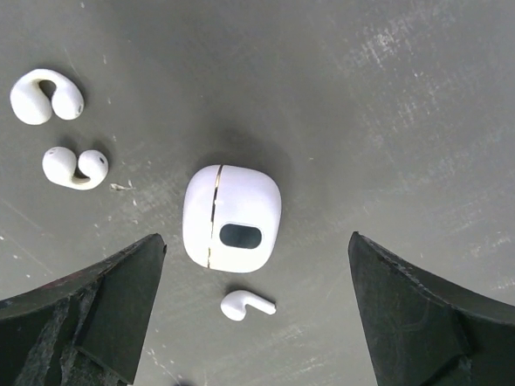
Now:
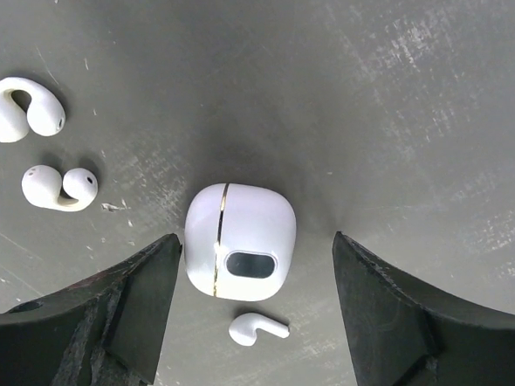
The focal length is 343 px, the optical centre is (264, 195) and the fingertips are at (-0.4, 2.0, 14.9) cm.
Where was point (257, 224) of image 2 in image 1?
[247, 201]
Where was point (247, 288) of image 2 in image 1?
[237, 259]
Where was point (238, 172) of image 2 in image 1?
[232, 155]
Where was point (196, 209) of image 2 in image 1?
[194, 188]
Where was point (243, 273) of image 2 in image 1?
[234, 244]
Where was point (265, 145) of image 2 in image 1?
[256, 132]
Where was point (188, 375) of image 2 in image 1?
[182, 353]
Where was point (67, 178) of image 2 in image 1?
[82, 158]
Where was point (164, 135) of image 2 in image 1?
[168, 123]
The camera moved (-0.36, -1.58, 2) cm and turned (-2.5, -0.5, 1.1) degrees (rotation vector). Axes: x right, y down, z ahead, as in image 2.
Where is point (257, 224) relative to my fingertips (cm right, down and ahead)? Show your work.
Match in image 1: (247, 201)
Lens distortion: small
With the camera's turn undone = (247, 201) rotated by (2.5, 0.5, -1.1) degrees = (250, 186)
Disparity in y = 186 − 224 = -38 px
Pixels from centre = 186 − 195 = -9 px
Depth = (focal length × move down − pixels from centre × move ahead) ÷ disparity = (343 × (-1.58) − (-9) × 2) ÷ (-38) = (-541.94 − (-18)) ÷ (-38) = -523.94 ÷ (-38) = 13.8 cm
Right of the camera = (x − centre x) × depth ÷ focal length = (257 − 264) × 13.8 ÷ 343 = -0.3 cm
Down from the camera = (y − centre y) × depth ÷ focal length = (224 − 195) × 13.8 ÷ 343 = 1.2 cm
From the fingertips = (right, down, depth) − fingertips = (-0.3, 1.2, 13.8) − (-0.4, 2.0, 14.9) = (0.1, -0.8, -1.1) cm
Would closing now pinch that exact spot? maybe
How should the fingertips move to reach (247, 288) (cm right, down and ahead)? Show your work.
Match in image 1: (237, 259)
Lens distortion: small
With the camera's turn undone = (237, 259) rotated by (2.5, 0.5, -1.1) degrees = (241, 244)
Disparity in y = 244 − 288 = -44 px
Pixels from centre = 244 − 195 = 49 px
Depth = (focal length × move down − pixels from centre × move ahead) ÷ disparity = (343 × (-1.58) − 49 × 2) ÷ (-44) = (-541.94 − 98) ÷ (-44) = -639.94 ÷ (-44) = 14.5 cm
Right of the camera = (x − centre x) × depth ÷ focal length = (247 − 264) × 14.5 ÷ 343 = -0.7 cm
Down from the camera = (y − centre y) × depth ÷ focal length = (288 − 195) × 14.5 ÷ 343 = 3.9 cm
From the fingertips = (right, down, depth) − fingertips = (-0.7, 3.9, 14.5) − (-0.4, 2.0, 14.9) = (-0.3, 1.9, -0.4) cm
Would closing now pinch that exact spot? yes
